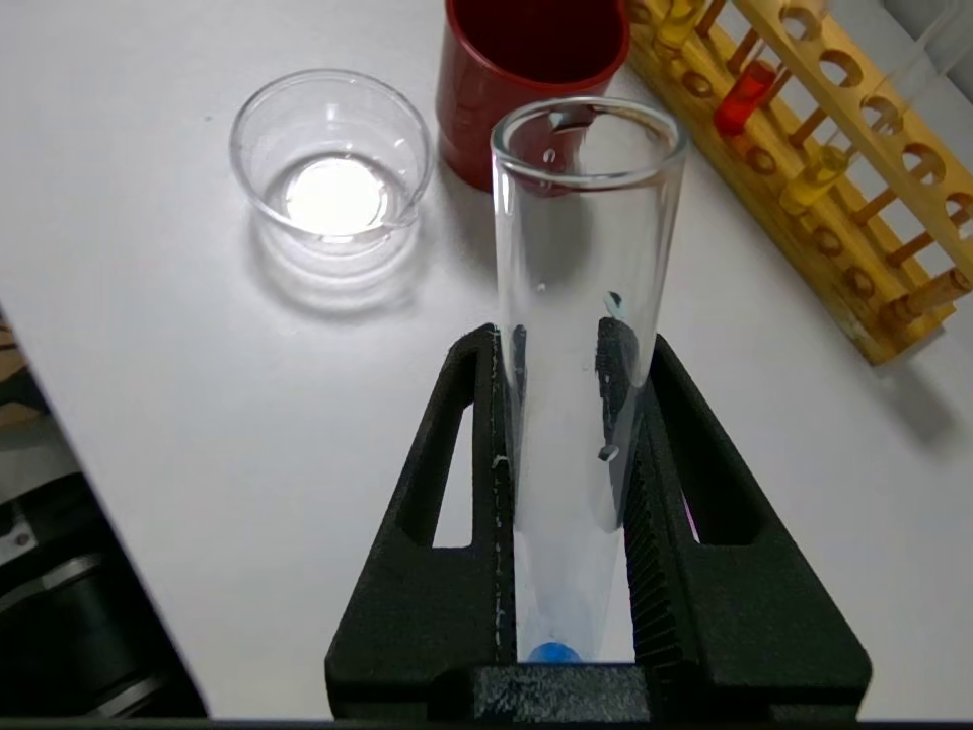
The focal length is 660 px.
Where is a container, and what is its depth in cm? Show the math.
Pixel: (250, 193)
Edges: (280, 78), (389, 235)
Size in pixels = √((389 - 280)² + (235 - 78)²) = 191 px
Physical size ≈ 8.8 cm
Distance from the camera = focal length × physical size / size in pixels = 660 × 8.8 / 191 = 30.4 cm
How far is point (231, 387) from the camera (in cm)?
29.1
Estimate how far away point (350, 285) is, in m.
0.32
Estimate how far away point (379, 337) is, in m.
0.31
